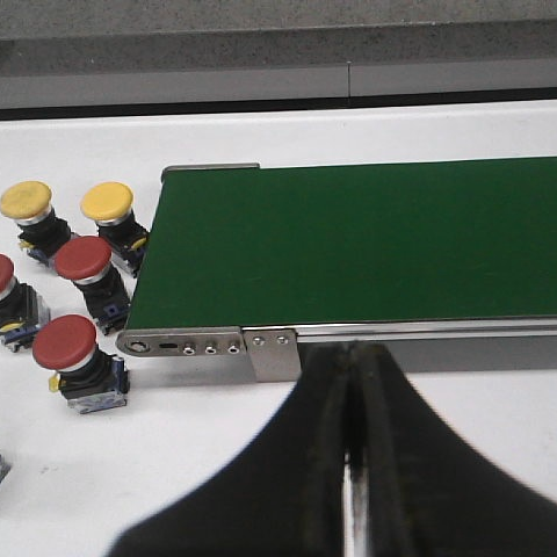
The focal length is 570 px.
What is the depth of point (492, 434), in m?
0.39
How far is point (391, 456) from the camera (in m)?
0.07
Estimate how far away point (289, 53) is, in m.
0.56
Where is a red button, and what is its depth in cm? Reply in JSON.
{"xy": [67, 339], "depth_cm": 35.7}
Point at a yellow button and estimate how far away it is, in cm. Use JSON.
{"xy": [26, 200], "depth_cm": 43.5}
